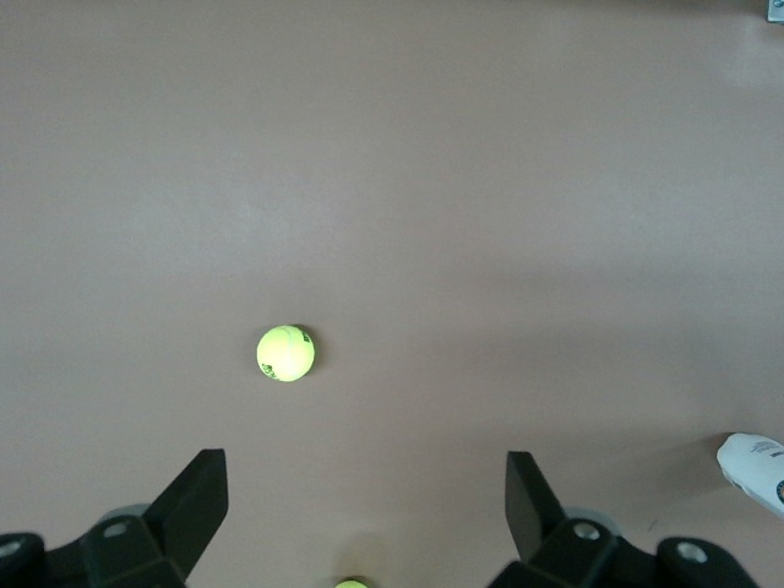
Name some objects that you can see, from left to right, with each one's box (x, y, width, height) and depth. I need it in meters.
yellow tennis ball: [257, 325, 58, 57], 0.556 m
white plastic bottle: [717, 434, 67, 84], 0.562 m

